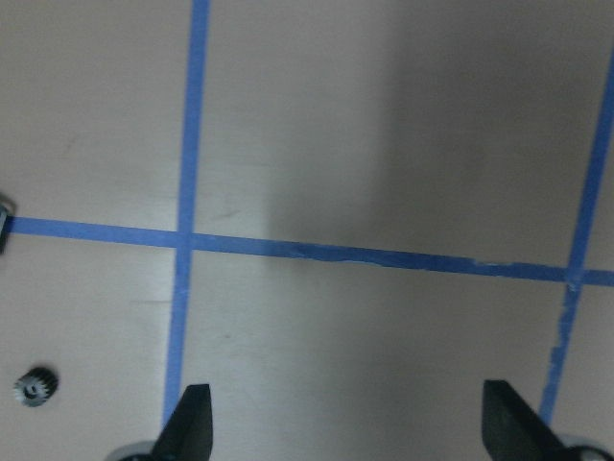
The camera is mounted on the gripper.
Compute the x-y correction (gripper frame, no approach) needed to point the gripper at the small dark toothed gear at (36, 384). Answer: left by 18.6 centimeters / down by 5.2 centimeters
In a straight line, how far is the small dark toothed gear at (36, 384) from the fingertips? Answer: 22.4 centimeters
